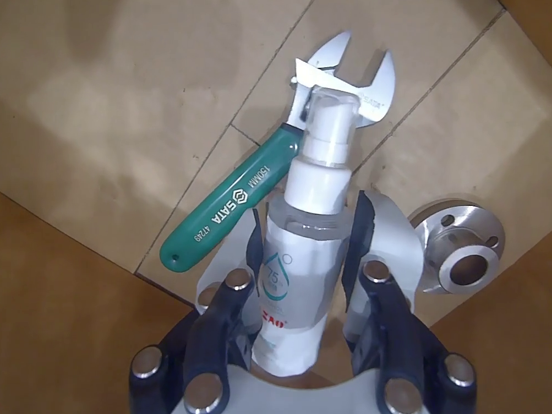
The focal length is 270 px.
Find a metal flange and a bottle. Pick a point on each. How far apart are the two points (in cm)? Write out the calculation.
Metal flange: pixel (462, 238), depth ≈ 12.7 cm
Bottle: pixel (298, 288), depth ≈ 10.9 cm
Difference in the image plane ≈ 8.2 cm
Depth difference = 12.7 - 10.9 = 1.8 cm
Straight-line distance = sqrt(difference in the image plane^2 + depth difference^2) = sqrt(8.2^2 + 1.8^2) = 8.4 cm
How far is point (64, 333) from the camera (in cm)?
11.4
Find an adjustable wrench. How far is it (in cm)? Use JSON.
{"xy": [261, 171], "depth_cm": 12.5}
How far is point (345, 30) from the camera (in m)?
0.104
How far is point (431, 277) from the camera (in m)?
0.141
